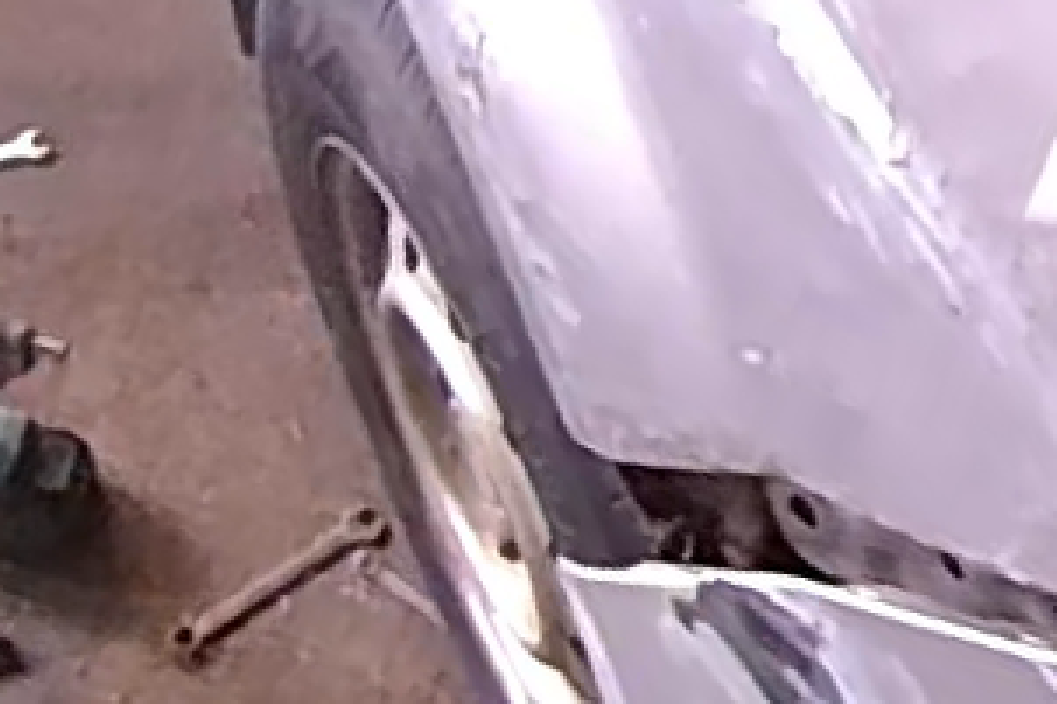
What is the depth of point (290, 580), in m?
1.47
